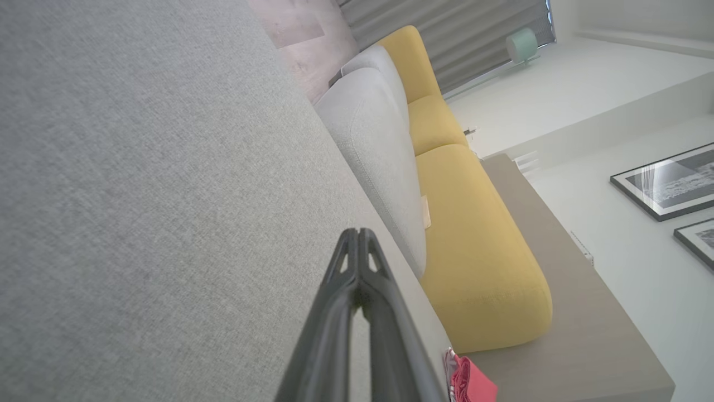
Depth of point x=474, y=41 from the viewer?
3.177m

Check: point x=611, y=330 nearer than 0.34m to camera?
Nope

I'm trying to figure out if point x=636, y=280 or point x=625, y=123 is closer to the camera. Which?
Point x=636, y=280

Of the two, point x=143, y=155 and point x=420, y=273, which is closest to the camera?
Point x=143, y=155

